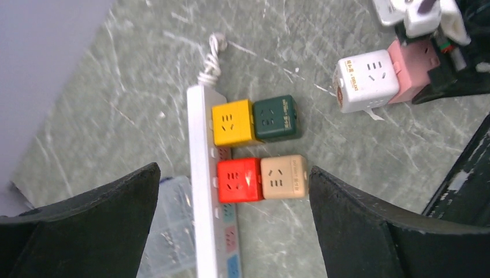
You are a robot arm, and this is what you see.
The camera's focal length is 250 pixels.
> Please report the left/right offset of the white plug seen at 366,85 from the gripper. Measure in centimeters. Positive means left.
-14.6
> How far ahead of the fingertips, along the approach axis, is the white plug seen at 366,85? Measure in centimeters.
15.1
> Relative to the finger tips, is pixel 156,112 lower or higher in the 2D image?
higher
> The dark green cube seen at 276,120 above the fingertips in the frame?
yes
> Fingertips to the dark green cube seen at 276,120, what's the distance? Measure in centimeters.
20.8
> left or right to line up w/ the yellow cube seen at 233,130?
left
